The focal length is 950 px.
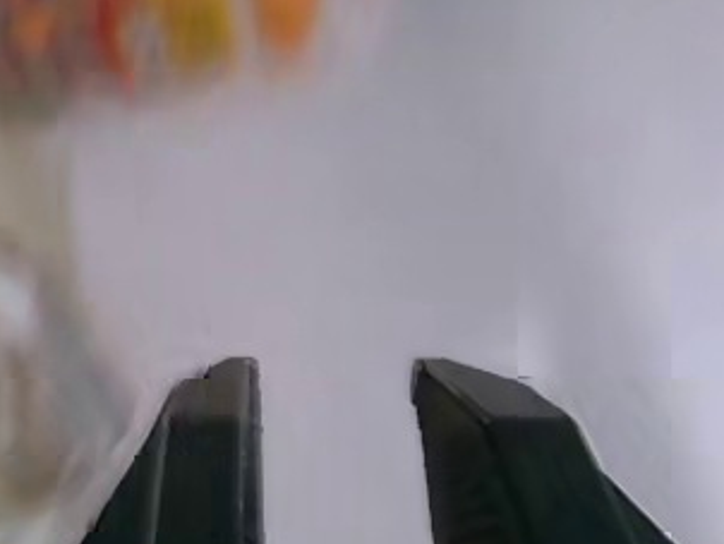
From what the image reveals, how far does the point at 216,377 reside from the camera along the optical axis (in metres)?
0.084

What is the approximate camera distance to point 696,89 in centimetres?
88.3

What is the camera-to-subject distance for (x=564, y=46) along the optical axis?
0.886 m

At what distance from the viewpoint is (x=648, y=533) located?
7.1cm

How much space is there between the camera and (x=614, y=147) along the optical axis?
2.849ft

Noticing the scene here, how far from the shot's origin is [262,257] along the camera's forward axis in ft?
2.588

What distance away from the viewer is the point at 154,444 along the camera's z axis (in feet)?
0.236

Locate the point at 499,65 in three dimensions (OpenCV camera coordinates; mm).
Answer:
(116, -178, 875)

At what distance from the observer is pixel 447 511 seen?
0.274 ft

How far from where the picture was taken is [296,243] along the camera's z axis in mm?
797
